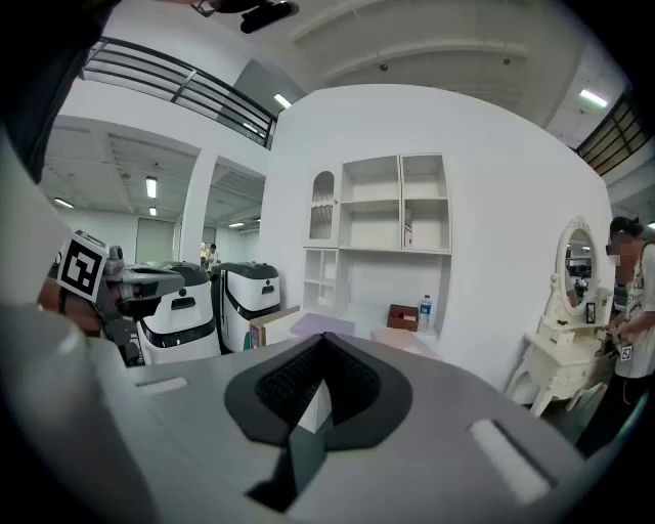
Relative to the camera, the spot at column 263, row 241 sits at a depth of 6.6 feet.
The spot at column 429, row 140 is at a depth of 3.1 feet.
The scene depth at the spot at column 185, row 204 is 4.3 feet.
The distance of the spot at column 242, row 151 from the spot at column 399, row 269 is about 7.9 feet.
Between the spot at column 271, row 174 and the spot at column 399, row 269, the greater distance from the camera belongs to the spot at column 271, row 174.
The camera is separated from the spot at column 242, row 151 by 5.7 feet.
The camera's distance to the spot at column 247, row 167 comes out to 6.1 feet.
